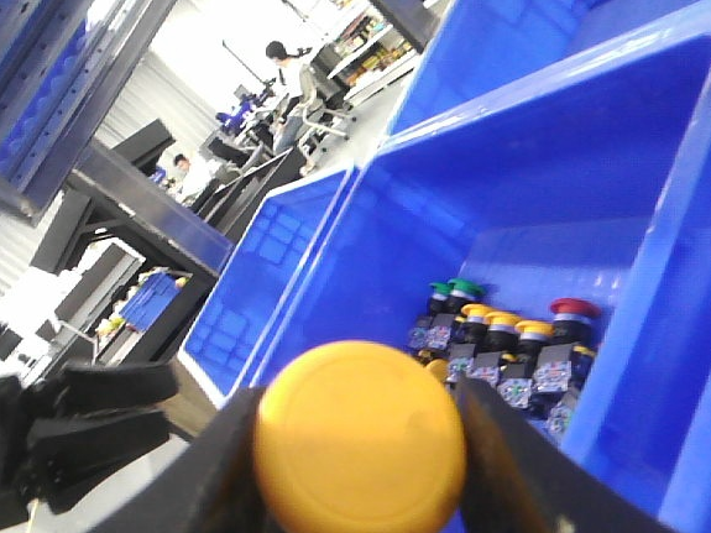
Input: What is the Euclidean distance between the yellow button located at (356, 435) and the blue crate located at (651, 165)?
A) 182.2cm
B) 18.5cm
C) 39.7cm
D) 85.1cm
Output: C)
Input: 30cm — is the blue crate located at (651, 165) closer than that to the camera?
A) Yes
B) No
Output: B)
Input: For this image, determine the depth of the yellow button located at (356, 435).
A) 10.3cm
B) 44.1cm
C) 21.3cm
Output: A)
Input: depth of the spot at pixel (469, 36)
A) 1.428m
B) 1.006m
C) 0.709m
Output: C)
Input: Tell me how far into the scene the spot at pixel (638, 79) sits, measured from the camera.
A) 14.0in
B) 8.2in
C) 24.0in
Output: A)
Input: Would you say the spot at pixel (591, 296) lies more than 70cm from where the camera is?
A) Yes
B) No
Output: B)
